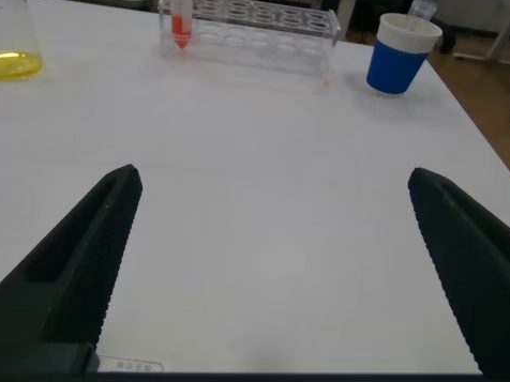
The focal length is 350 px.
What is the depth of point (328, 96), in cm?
47.1
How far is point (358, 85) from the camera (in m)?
0.509
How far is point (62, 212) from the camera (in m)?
0.279
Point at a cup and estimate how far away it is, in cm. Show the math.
Location: (407, 34)
Edges: (374, 49), (423, 60)
Apparent span = √((423 - 374)² + (60 - 49)²) = 50 px
Physical span ≈ 6.4 cm
Depth = focal length × physical span / apparent span = 350 × 6.4 / 50 = 44.8 cm
